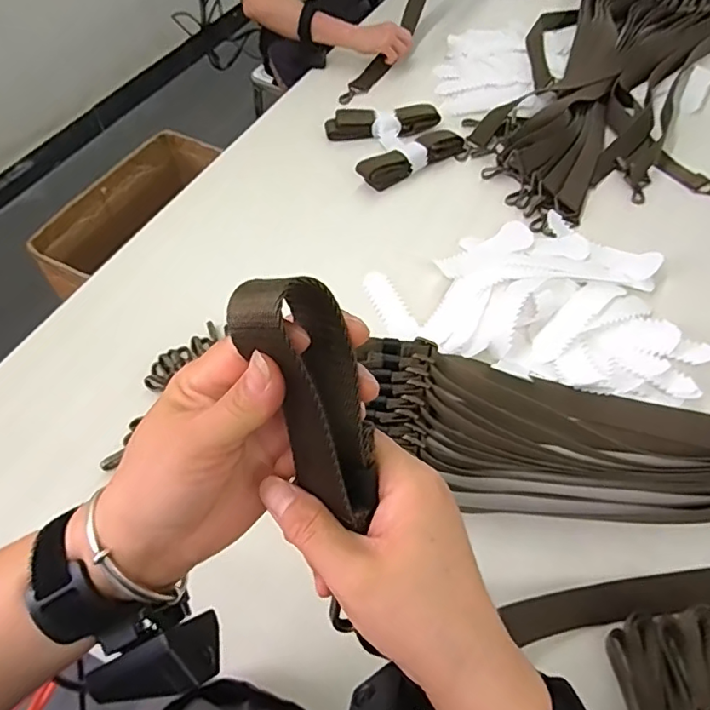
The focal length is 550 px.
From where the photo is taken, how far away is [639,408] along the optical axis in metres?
0.645

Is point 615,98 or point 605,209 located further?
point 615,98

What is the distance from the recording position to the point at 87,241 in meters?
1.117

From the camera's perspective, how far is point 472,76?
1061 millimetres

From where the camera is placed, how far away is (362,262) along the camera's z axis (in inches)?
31.29

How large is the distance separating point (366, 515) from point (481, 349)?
47.5 centimetres

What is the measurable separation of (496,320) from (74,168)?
2180mm

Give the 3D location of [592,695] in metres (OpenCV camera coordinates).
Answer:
(0.207, 0.297, 0.481)

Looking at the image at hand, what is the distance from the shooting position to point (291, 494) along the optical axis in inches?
9.49

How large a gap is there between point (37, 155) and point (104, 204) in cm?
136.4

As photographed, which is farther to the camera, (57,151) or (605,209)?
(57,151)

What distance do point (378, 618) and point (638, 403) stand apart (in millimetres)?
547

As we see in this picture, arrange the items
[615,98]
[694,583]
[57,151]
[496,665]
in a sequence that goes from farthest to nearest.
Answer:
[57,151] > [615,98] > [694,583] > [496,665]

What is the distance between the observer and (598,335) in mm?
706

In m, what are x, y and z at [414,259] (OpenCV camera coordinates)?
(0.086, -0.140, 0.802)

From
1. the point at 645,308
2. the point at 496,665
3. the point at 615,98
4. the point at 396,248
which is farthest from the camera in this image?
the point at 615,98

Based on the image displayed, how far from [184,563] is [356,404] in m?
0.114

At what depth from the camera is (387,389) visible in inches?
24.36

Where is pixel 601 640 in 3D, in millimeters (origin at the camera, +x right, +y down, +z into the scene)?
(225, 261, 502)

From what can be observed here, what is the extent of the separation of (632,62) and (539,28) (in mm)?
198

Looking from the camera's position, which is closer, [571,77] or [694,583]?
[694,583]

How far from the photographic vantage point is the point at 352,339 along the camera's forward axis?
218 mm

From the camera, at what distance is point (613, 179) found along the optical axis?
0.890m
